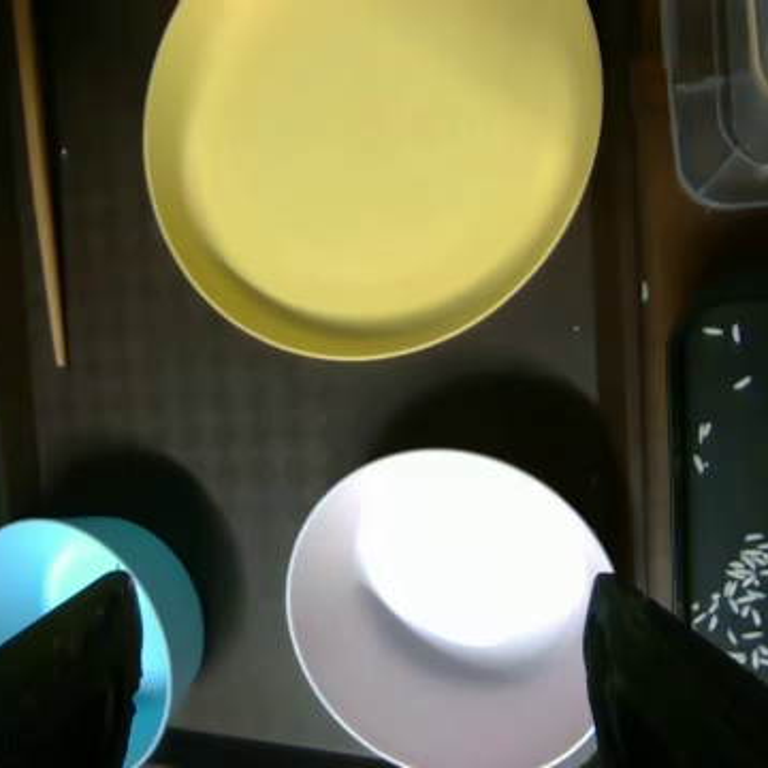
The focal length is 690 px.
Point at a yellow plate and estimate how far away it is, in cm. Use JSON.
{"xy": [372, 137], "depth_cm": 28.1}
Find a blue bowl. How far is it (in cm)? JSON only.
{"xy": [41, 557], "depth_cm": 33.5}
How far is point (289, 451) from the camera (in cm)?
30.6
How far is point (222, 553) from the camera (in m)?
0.321
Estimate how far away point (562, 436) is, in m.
0.267
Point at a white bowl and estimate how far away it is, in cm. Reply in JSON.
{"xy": [449, 562], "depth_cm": 28.3}
